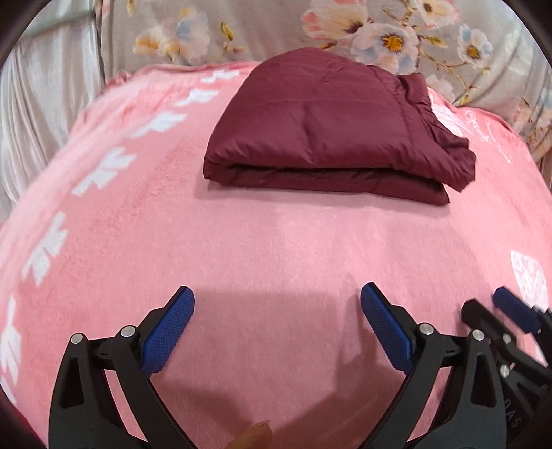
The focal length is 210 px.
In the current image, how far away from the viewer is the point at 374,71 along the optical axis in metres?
0.224

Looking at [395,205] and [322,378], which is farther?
[395,205]

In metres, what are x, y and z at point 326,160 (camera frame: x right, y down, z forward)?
(0.037, -0.046, 0.149)

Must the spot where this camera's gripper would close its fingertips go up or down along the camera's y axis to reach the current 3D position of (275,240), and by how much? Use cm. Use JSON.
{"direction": "up", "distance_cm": 2.2}

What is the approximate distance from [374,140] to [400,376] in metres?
0.161

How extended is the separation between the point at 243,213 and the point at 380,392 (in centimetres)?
16.4

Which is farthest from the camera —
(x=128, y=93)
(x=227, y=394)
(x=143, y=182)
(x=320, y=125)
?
(x=128, y=93)

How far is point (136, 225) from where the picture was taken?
6.80 inches

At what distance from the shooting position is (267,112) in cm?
16.3

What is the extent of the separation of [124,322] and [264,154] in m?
0.166

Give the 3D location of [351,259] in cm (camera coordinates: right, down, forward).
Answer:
(5.3, 2.5, 14.1)

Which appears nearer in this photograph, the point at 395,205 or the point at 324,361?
the point at 324,361

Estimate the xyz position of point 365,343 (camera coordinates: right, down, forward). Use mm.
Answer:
(54, 71, 104)

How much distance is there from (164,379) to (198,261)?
0.088 m

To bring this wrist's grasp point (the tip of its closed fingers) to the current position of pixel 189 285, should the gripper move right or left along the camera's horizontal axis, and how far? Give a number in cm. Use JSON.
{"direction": "left", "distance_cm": 5.9}

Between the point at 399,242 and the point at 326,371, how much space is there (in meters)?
0.109

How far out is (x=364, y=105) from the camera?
154mm

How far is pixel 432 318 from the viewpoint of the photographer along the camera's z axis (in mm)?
104

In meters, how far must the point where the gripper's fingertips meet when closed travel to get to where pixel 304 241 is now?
0.038

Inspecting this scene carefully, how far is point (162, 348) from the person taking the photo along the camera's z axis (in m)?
0.070

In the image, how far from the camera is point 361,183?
169mm

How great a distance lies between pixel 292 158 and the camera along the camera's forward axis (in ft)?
0.498

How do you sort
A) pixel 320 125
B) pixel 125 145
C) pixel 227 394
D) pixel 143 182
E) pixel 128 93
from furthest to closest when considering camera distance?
pixel 128 93 → pixel 125 145 → pixel 143 182 → pixel 320 125 → pixel 227 394

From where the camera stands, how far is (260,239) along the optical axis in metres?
0.156

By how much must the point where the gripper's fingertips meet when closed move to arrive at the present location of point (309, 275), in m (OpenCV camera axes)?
(0.023, -0.001, 0.005)

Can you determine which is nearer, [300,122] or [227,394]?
[227,394]
